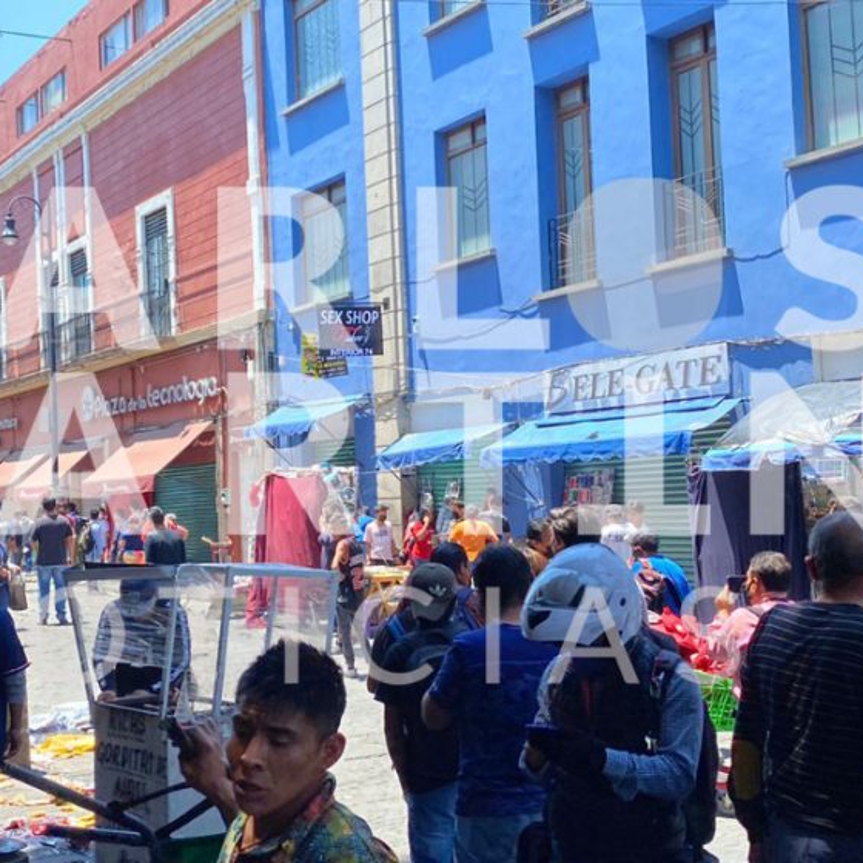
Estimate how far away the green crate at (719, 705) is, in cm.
802.3
